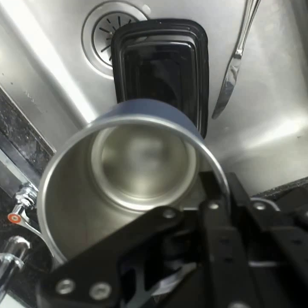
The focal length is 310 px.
Measured point to point, the sink at <275, 98> and the cup at <70, 201> are 42.3 centimetres apart.
The depth of the surface at <226, 50> is 47.4 centimetres.
The camera is separated from the cup at <70, 201> by 18.4 centimetres.
Seen from the camera, the surface at <96, 175> lies at a depth of 21.5 centimetres.
The camera sees the sink at <275, 98> at a depth of 50.7 centimetres.
distance from the surface at <273, 185> to the surface at <80, 205> is roughly 35.5 centimetres
From the surface at <275, 220> to the surface at <96, 175> it is 13.1 centimetres.
